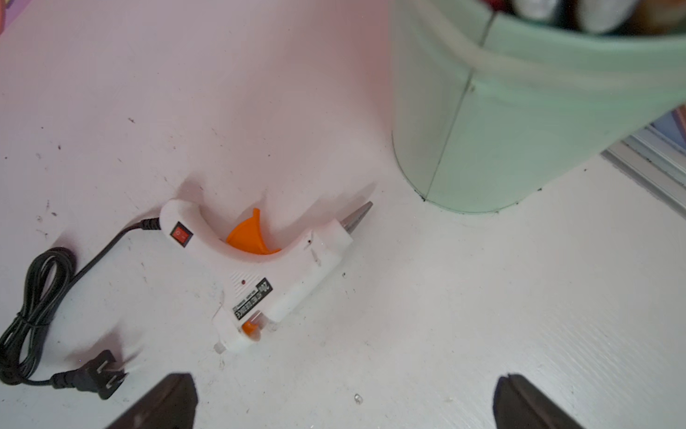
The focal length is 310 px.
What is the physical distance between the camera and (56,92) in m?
0.29

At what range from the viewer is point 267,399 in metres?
0.21

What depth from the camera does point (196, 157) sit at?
0.832 feet

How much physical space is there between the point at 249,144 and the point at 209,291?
0.353ft

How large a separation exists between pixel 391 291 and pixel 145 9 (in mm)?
317

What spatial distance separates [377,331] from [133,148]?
0.24 metres

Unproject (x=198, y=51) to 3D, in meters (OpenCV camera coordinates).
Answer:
(-0.123, -0.129, 0.270)

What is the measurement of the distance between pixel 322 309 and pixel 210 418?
0.10 metres

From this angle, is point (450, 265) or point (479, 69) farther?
point (450, 265)

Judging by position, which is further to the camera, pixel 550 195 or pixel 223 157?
pixel 223 157

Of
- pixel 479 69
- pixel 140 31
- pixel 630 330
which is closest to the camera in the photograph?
pixel 479 69

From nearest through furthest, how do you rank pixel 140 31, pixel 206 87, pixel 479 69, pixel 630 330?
pixel 479 69 < pixel 630 330 < pixel 206 87 < pixel 140 31

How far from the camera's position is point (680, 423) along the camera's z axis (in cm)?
16.7

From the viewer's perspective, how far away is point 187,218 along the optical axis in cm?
22.2

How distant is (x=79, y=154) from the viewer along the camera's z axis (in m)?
0.28

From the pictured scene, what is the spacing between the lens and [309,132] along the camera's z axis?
0.24 meters

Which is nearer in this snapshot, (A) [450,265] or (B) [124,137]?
(A) [450,265]

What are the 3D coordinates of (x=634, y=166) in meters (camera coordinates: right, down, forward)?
(0.185, -0.028, 0.193)

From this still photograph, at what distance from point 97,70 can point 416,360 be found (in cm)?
35.2

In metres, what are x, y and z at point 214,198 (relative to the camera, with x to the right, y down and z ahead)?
(-0.100, -0.012, 0.245)

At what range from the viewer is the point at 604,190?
7.59 inches

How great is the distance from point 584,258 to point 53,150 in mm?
424

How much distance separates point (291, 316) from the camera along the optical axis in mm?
218
